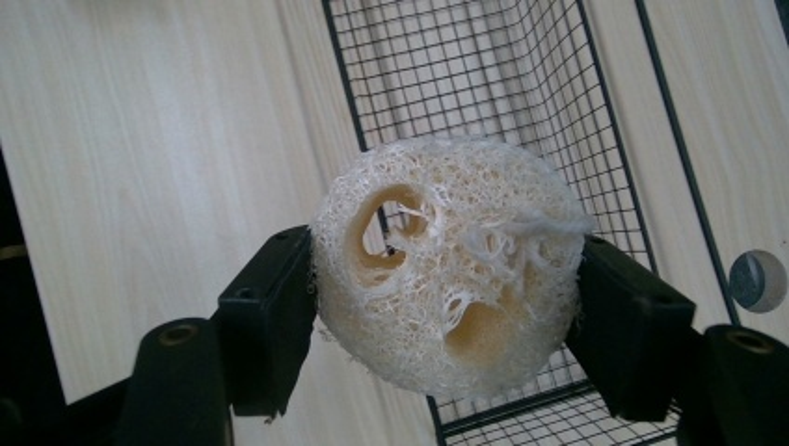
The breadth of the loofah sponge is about 58 millimetres.
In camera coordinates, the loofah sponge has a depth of 83 millimetres.
